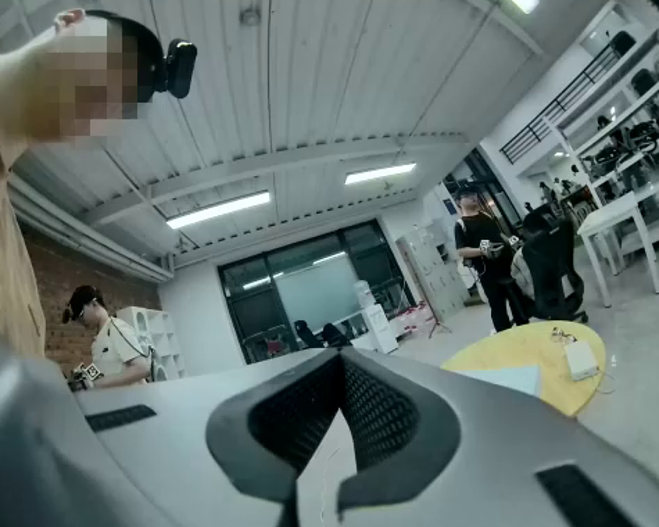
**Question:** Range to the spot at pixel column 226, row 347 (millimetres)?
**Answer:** 4049 millimetres

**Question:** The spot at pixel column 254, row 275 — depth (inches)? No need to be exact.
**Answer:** 195 inches

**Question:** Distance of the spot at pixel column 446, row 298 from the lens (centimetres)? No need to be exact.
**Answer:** 455 centimetres

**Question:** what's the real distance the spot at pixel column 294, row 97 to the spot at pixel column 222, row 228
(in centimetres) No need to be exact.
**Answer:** 297 centimetres

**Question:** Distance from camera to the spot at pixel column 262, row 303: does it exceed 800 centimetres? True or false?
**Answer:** false

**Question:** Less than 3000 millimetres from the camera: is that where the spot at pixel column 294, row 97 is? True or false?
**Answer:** true

